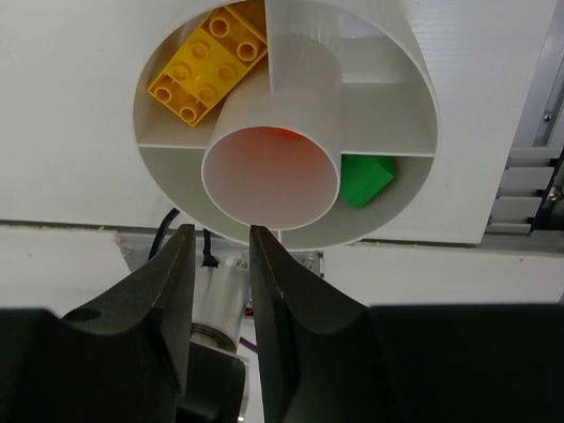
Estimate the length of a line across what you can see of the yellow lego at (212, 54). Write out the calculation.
Real size ≈ 3.2 cm
Opposite edges: (191, 33), (240, 81)
Size in the image = √((240 − 191)² + (81 − 33)²) = 69 px
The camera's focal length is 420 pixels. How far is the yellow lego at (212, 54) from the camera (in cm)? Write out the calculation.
Depth = focal length × real size ÷ size in the image = 420 × 3.2 ÷ 69 = 19.5 cm
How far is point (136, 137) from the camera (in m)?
0.22
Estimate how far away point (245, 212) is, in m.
0.21
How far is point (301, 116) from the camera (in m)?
0.17
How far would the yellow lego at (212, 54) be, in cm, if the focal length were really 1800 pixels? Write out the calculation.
Depth = focal length × real size ÷ size in the image = 1800 × 3.2 ÷ 69 = 83.5 cm
